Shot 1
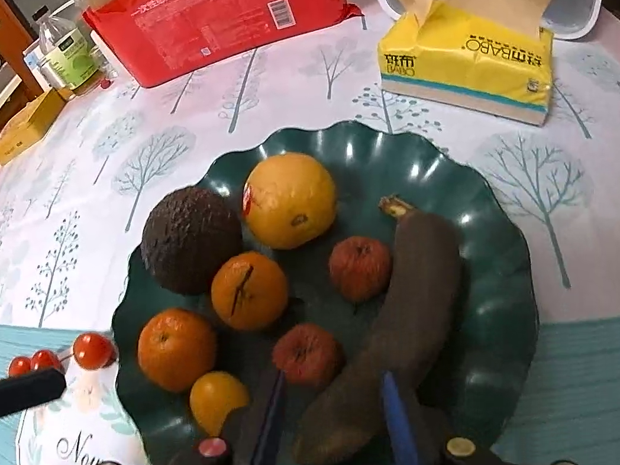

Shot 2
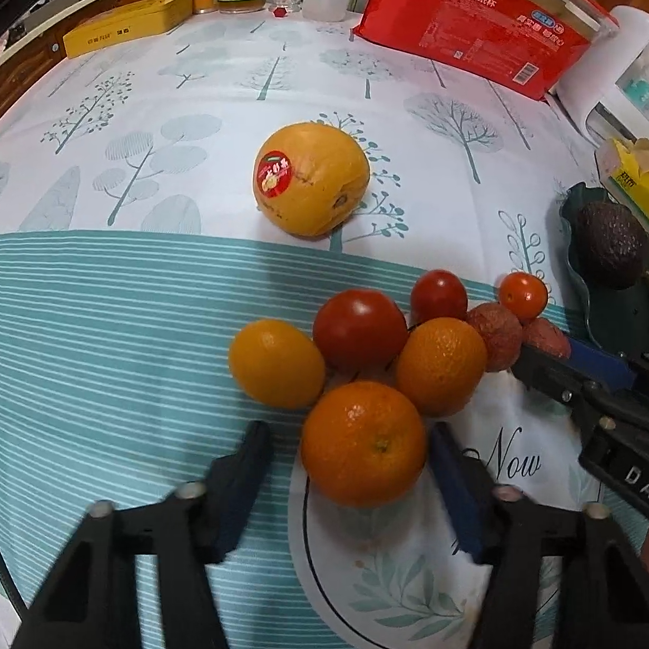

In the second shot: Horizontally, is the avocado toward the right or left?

right

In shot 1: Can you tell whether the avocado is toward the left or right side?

left

